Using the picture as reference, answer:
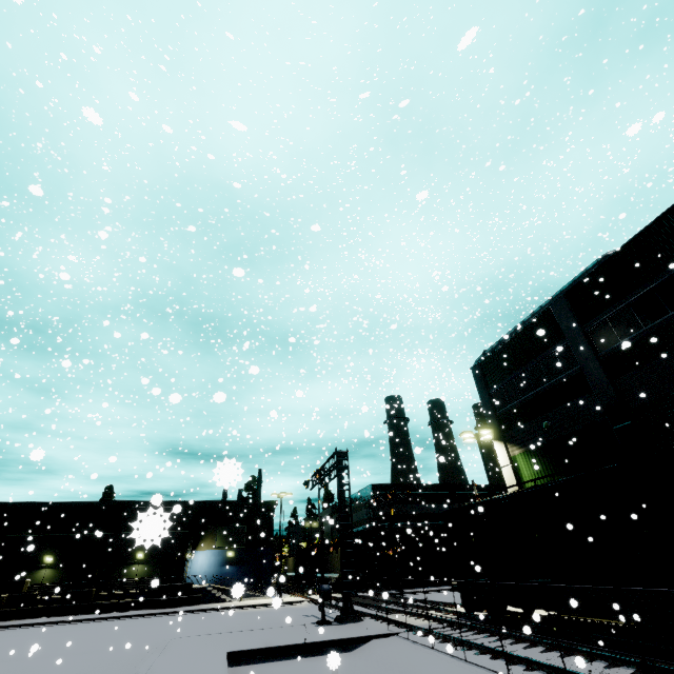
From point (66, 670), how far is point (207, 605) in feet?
75.7

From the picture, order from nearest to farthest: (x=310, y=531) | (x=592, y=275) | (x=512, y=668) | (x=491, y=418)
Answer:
(x=512, y=668), (x=592, y=275), (x=491, y=418), (x=310, y=531)

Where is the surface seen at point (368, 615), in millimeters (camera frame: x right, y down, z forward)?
(1815, 16273, 19688)

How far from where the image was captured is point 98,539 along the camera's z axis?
1358 inches

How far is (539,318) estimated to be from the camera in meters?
21.1

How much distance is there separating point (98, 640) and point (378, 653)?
16849mm

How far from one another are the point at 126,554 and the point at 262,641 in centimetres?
2870

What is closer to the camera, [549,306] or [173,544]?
[549,306]

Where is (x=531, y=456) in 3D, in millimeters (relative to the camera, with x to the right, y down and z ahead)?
(11802, 7260, 20469)

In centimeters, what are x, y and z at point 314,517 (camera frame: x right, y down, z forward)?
(-500, 3986, 7438)

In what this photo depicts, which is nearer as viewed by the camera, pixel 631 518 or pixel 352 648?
pixel 631 518

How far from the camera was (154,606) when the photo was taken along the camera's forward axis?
3044 cm

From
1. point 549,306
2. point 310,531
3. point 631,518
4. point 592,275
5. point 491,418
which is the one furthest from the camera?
point 310,531

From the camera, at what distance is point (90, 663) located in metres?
13.8

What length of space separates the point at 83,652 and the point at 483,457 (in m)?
24.1

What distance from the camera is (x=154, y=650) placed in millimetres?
15195

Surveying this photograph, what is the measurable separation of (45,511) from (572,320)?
57561 mm

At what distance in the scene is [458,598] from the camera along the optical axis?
93.8 ft

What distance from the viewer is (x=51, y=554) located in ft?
109

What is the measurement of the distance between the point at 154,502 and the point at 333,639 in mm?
13842

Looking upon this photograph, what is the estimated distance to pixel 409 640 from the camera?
13805 millimetres

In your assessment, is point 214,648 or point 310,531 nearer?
point 214,648

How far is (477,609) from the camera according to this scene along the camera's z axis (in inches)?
653
